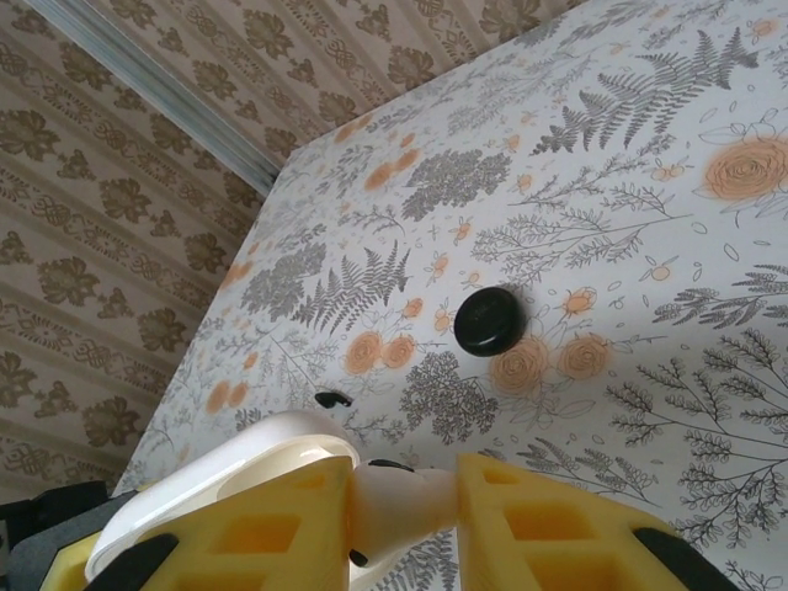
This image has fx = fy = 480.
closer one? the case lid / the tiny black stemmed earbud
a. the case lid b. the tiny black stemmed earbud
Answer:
a
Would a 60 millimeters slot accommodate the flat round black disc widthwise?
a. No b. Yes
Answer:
b
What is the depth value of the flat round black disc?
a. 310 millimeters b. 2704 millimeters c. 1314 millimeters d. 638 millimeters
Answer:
a
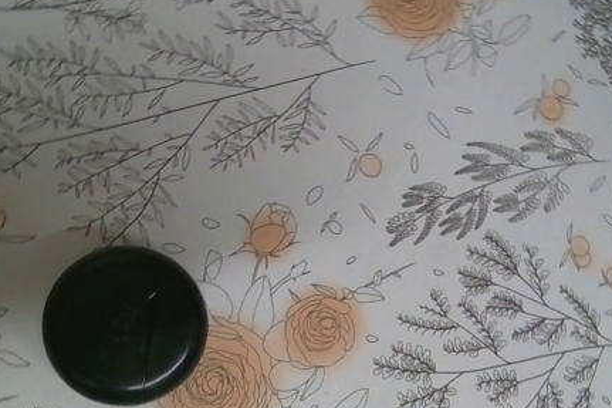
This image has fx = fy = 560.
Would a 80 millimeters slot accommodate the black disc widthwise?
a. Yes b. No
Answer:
a
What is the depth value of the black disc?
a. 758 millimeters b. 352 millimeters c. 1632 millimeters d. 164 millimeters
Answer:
d
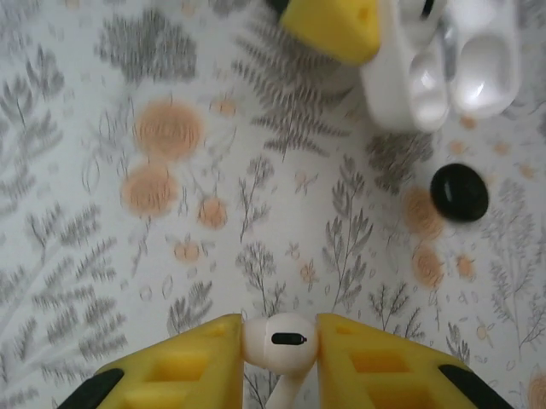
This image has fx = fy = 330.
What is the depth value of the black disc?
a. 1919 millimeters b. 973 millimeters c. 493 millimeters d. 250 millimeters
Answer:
d
